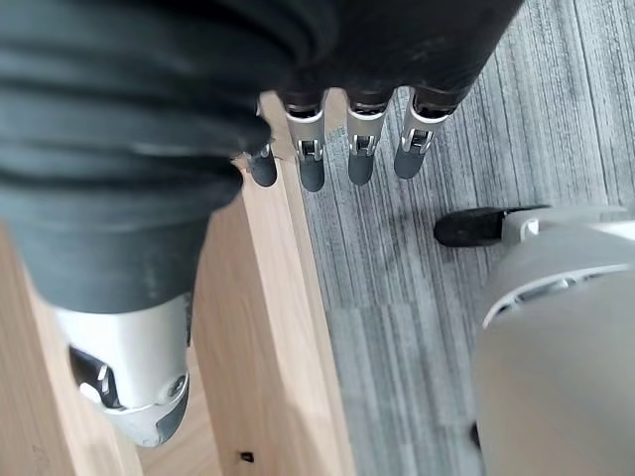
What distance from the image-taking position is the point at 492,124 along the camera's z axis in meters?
0.498

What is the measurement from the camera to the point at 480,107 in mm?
501

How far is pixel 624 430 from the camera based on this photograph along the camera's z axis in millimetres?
92

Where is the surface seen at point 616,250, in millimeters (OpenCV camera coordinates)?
(169, -1, 167)

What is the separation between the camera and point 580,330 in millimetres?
127

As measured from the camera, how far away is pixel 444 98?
0.358ft

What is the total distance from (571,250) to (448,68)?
169mm

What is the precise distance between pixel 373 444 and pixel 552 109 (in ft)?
2.184

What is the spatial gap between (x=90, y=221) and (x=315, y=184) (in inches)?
5.74

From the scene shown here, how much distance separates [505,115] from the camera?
48.9 cm

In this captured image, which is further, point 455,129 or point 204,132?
point 455,129

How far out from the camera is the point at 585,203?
1.514ft

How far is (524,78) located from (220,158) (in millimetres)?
600

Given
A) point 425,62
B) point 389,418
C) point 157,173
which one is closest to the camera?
point 157,173

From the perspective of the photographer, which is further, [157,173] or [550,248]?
[550,248]

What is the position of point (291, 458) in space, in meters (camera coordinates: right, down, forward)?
(-0.022, 0.415, 0.635)

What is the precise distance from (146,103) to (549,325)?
6.71 inches

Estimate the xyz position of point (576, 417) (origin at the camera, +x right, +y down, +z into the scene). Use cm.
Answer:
(9.4, 5.6, 10.6)

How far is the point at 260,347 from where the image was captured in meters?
0.636

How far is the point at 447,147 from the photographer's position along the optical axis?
0.527m

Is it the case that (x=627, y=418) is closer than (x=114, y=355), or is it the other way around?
(x=114, y=355)

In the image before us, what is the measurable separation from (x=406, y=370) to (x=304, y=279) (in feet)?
0.853

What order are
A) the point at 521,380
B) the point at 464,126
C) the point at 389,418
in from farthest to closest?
1. the point at 389,418
2. the point at 464,126
3. the point at 521,380
